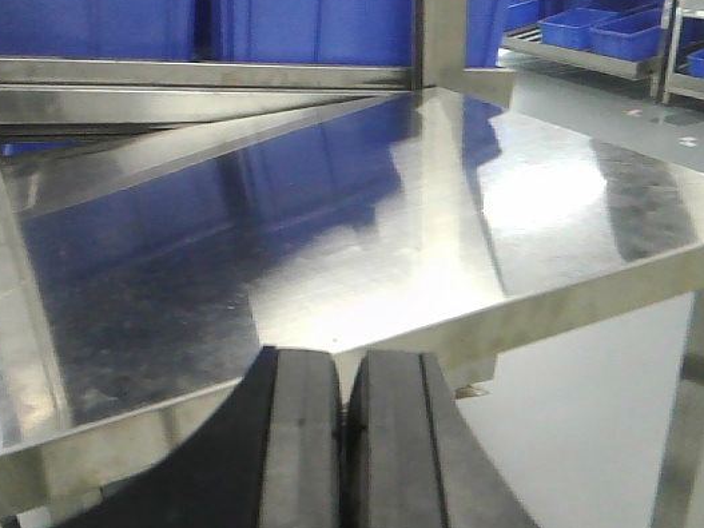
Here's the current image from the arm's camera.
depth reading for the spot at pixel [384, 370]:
4.2 in
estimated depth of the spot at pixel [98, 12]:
31.7 in
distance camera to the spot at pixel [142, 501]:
2.8 in
